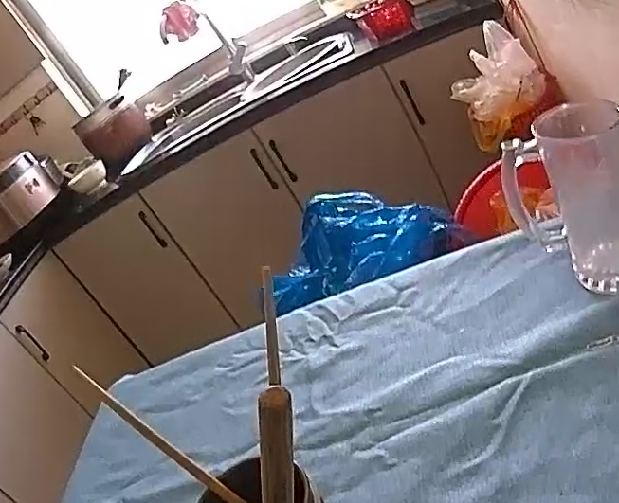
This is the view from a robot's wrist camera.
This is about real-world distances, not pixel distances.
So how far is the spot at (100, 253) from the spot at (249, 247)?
0.5 meters.
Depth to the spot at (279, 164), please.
1.5 meters.
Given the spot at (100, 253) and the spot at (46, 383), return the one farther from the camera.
The spot at (100, 253).
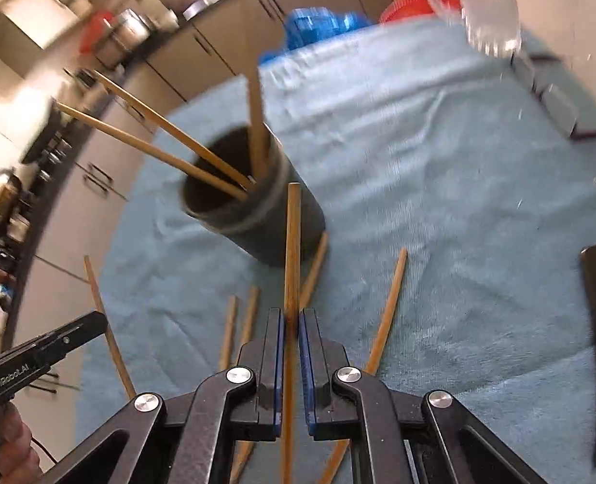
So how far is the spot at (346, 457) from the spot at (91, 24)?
2.5 meters.
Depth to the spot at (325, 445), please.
0.2 meters.
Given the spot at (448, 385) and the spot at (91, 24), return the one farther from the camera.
The spot at (91, 24).
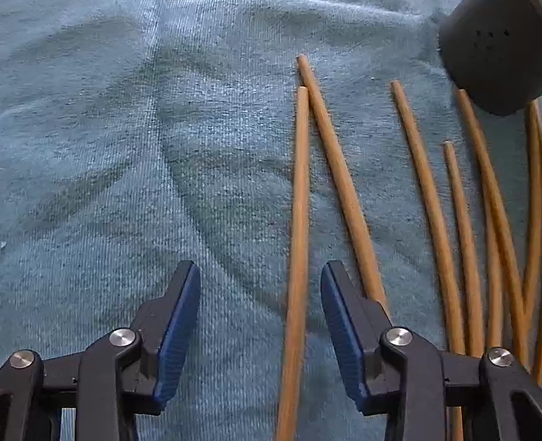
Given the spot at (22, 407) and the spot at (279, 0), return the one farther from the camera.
The spot at (279, 0).
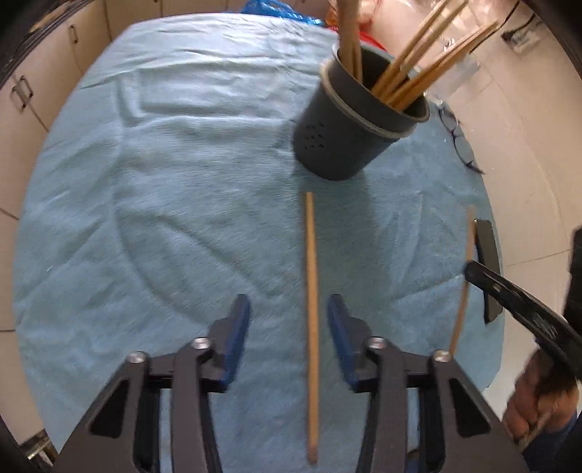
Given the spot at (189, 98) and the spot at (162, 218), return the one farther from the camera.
The spot at (189, 98).
